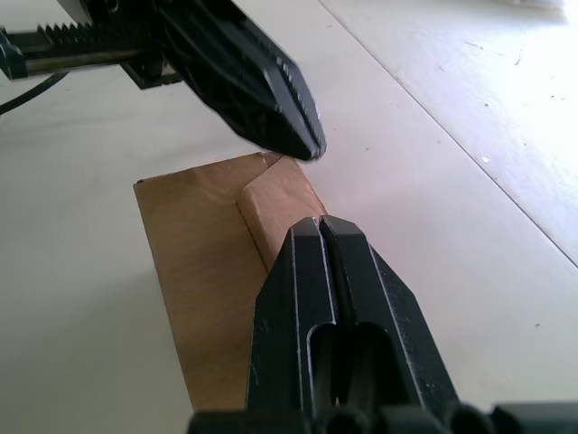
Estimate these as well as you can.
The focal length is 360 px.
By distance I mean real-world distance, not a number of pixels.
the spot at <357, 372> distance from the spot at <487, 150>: 24 centimetres
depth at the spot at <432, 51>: 32 centimetres
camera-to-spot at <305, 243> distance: 8 centimetres
